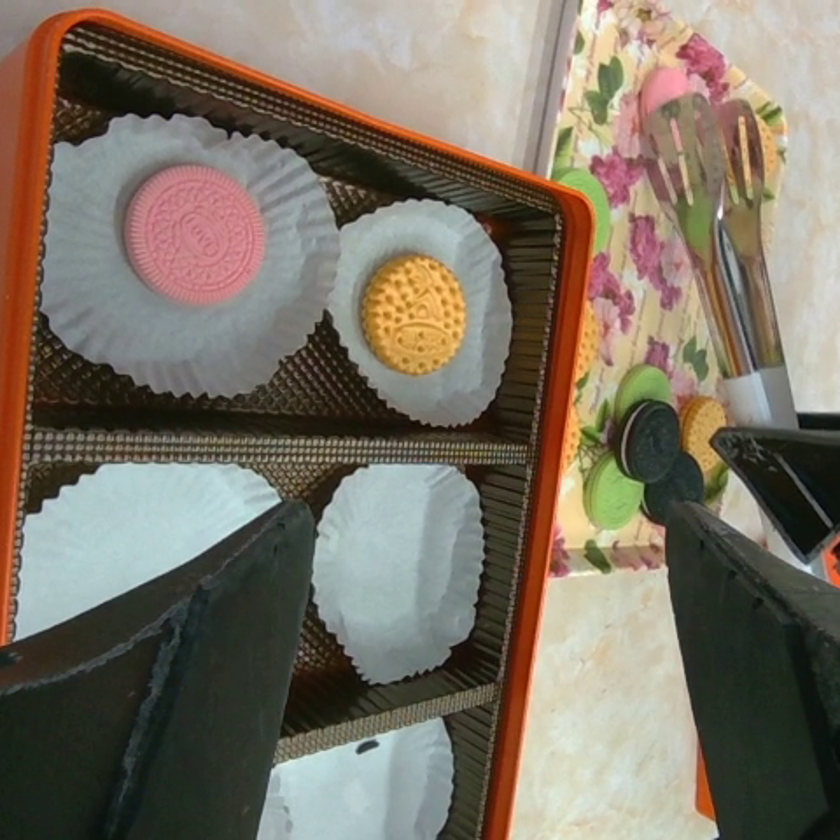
Prompt: Must the end effector translate rightward to align with the pink cookie at pixel (195, 233)?
Response: no

Prompt: Determine the left-right offset of the orange cookie at pixel (413, 314) from the fingertips. Use centimetres. Reply in plain English.
Response: 2.9 cm left, more or less.

Prompt: Range to the pink cookie at pixel (195, 233) in centimetres? Reply in plain English.
Response: Maybe 24.2 cm.

